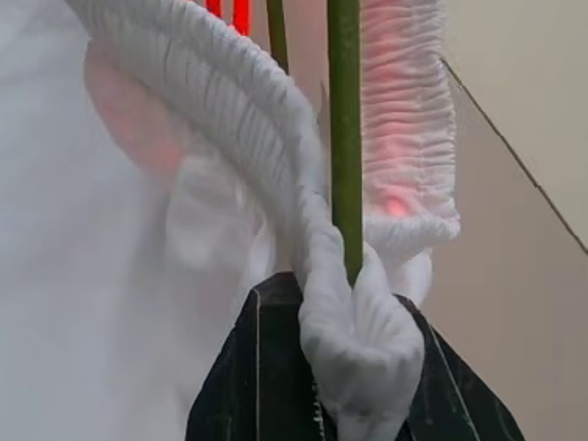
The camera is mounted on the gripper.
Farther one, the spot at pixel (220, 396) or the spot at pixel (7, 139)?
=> The spot at pixel (7, 139) sits farther back.
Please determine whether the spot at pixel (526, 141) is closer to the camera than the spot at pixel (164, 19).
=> No
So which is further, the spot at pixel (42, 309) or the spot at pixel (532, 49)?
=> the spot at pixel (532, 49)
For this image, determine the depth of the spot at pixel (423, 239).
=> About 11 centimetres from the camera.
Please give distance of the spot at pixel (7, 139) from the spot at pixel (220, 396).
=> 22 centimetres
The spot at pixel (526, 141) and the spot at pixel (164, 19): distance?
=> 29 centimetres or so.
